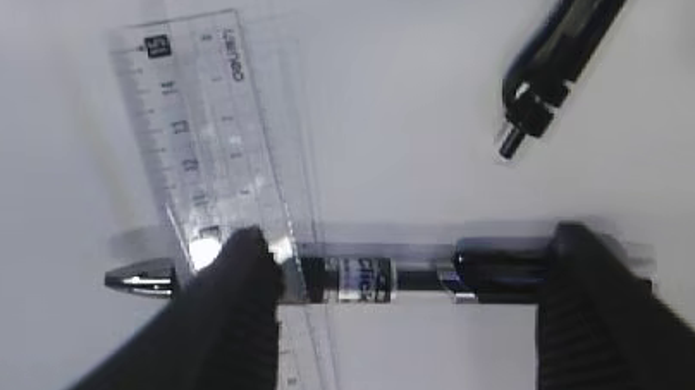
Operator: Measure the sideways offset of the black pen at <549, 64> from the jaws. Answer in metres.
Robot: Right by 0.039 m.
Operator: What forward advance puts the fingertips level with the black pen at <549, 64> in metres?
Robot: ~0.097 m.
